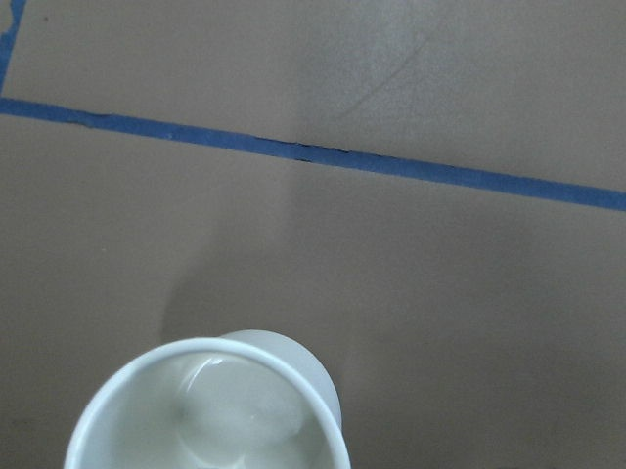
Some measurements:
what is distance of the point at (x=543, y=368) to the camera 224mm
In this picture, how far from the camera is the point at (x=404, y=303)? 232mm
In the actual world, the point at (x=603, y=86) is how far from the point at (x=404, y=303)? 156mm
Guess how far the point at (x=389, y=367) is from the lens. 229mm
